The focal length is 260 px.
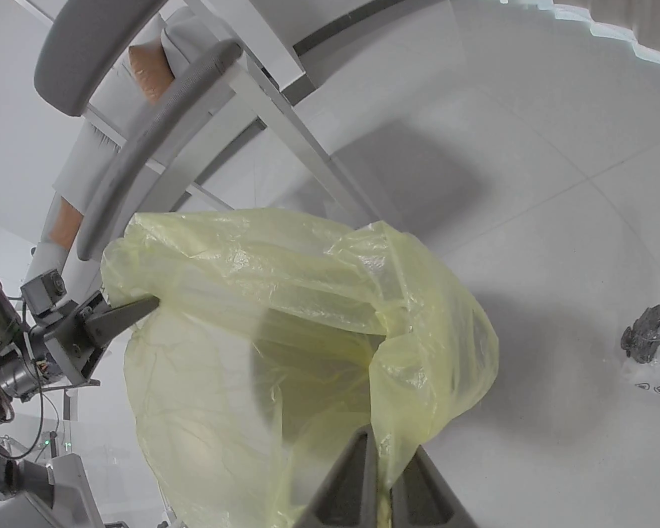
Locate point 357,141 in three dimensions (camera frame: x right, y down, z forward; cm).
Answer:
(7.4, -37.1, 75.3)

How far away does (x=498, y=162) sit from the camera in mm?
472

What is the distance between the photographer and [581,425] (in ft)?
0.723

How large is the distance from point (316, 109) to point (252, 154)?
1.107ft

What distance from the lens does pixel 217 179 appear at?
1.245 meters

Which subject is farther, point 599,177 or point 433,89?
point 433,89

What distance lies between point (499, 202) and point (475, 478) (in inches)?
19.89

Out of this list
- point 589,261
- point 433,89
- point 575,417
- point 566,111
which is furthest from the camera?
point 433,89

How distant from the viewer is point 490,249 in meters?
0.415

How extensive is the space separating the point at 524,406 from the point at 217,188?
1.353 meters

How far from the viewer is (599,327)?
25.8cm

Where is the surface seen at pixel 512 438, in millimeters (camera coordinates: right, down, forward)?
(271, 264, 275)

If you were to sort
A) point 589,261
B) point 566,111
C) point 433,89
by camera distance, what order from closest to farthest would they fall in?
1. point 589,261
2. point 566,111
3. point 433,89

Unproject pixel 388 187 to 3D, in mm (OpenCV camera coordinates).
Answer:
(136, -187, 610)

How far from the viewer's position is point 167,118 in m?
0.256

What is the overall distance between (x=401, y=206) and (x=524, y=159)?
0.297 meters

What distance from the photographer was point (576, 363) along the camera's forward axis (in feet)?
0.863

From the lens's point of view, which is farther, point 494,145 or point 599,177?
point 494,145

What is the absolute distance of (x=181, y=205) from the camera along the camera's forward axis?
4.661 feet

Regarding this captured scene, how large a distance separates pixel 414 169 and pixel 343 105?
508 millimetres

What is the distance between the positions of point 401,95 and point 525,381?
870 millimetres

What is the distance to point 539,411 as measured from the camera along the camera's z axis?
0.884 ft

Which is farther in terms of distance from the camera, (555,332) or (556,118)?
(556,118)
